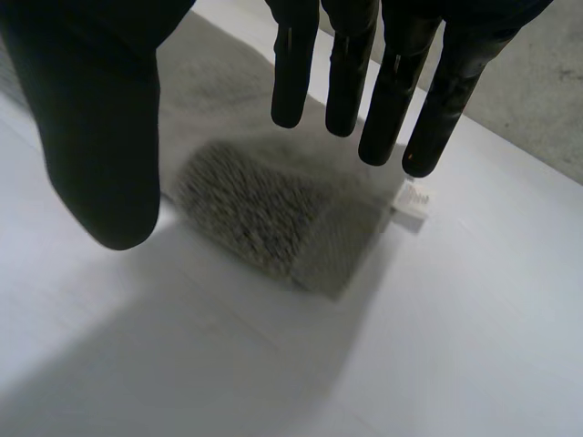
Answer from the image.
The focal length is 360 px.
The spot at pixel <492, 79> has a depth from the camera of 0.516 m.
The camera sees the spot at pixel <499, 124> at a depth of 0.534 m.
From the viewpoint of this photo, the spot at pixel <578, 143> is 0.500 m away.
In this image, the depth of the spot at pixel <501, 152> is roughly 0.483 m.
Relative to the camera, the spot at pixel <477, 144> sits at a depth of 0.478 m.
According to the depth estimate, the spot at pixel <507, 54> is 0.496 m from the camera.
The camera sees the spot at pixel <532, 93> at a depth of 0.501 m.
